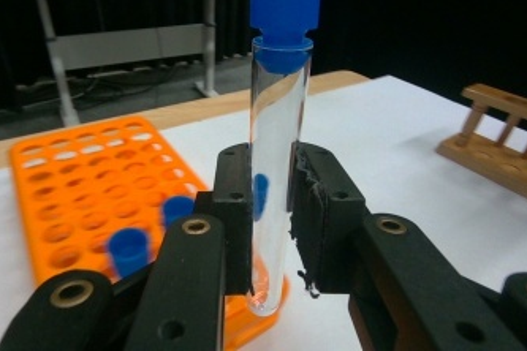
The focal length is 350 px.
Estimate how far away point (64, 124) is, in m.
1.630
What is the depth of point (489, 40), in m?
0.968
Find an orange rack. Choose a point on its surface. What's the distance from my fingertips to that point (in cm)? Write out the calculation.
Where the fingertips would meet: at (269, 184), depth ≈ 11.4 cm
Orange rack: at (75, 174), depth ≈ 27.0 cm
Ahead = object depth - fingertip depth = 27.0 - 11.4 = 15.6 cm
Right of the fingertips ≈ -14.0 cm
Down from the fingertips ≈ 0.3 cm
Straight-line distance = √(ahead² + right² + down²) = √(15.6² + (-14.0)² + 0.3²) = 21.0 cm
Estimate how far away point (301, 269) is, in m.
0.267
